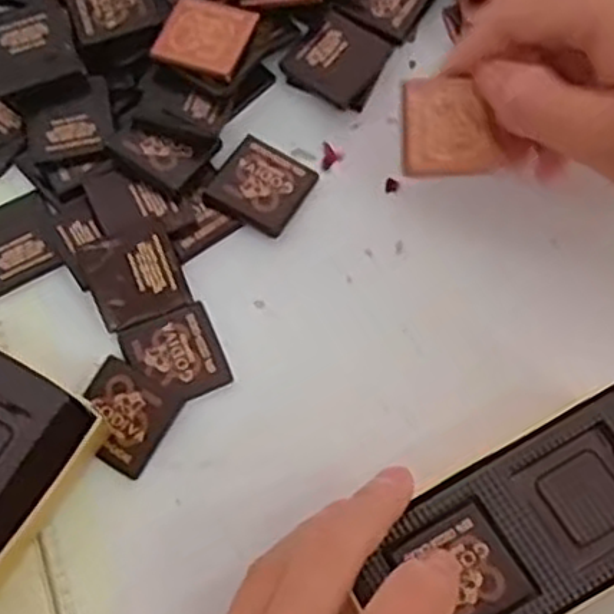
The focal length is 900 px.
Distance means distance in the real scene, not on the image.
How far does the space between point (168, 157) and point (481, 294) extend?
0.130 m

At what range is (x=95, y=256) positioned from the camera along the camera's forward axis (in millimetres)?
333

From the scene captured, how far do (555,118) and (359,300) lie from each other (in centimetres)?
9.5

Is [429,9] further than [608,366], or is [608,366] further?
[429,9]

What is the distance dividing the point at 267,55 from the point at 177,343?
12.7 centimetres

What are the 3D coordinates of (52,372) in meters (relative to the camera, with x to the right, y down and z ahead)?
(-0.094, 0.024, 0.326)

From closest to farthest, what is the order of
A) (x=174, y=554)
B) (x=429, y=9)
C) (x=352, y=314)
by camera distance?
(x=174, y=554) → (x=352, y=314) → (x=429, y=9)

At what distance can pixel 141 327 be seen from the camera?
0.332 metres

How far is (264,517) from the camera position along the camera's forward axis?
1.017ft

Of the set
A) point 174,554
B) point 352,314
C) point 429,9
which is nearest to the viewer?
point 174,554

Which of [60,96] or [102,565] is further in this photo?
[60,96]

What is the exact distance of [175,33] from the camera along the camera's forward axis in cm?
35.9

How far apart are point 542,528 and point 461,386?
66 mm

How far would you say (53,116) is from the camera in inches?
14.06

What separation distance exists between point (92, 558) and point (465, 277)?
171 millimetres

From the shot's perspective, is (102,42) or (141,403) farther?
(102,42)

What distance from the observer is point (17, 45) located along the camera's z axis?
36.0cm

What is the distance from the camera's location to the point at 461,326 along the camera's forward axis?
336mm

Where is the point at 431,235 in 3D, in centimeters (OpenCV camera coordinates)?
(4.8, -2.7, 35.0)

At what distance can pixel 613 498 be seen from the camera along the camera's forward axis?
28.5cm

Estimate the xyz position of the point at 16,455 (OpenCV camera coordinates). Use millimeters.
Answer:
(-92, 47, 280)

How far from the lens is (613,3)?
0.277m
